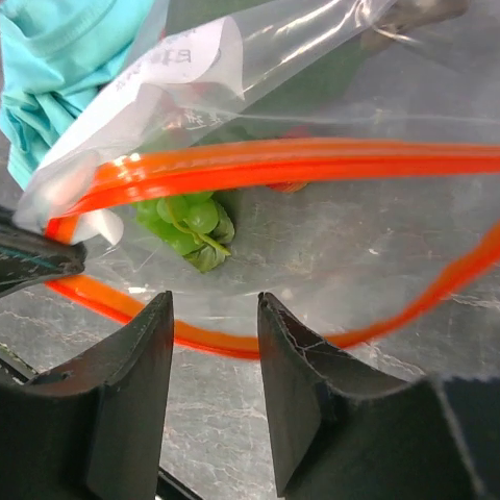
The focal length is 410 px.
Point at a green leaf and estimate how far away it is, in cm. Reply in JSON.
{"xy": [206, 257], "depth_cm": 25.9}
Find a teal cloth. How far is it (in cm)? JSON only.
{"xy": [66, 47], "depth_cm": 30.8}
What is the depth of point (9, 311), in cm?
40.2
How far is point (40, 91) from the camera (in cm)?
32.1
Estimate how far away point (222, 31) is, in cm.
12.0
